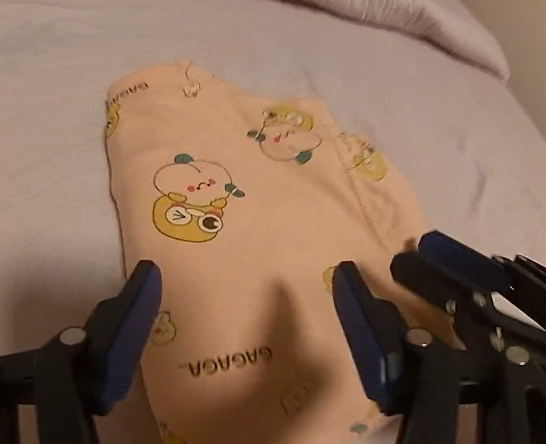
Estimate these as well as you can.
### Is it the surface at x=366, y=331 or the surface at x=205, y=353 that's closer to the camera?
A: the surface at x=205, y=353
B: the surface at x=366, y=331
B

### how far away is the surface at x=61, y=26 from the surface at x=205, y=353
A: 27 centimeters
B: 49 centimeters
A

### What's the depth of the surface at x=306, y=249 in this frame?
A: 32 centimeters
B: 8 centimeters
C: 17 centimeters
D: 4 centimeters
C

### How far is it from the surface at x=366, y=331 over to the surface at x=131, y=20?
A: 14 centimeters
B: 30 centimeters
B

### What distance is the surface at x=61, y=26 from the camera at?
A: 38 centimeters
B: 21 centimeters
B

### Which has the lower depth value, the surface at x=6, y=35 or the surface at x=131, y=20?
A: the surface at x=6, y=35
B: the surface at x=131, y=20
A

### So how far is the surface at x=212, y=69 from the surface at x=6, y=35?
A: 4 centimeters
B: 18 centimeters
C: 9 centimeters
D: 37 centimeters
B

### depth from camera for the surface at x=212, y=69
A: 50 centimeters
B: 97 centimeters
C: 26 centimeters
C

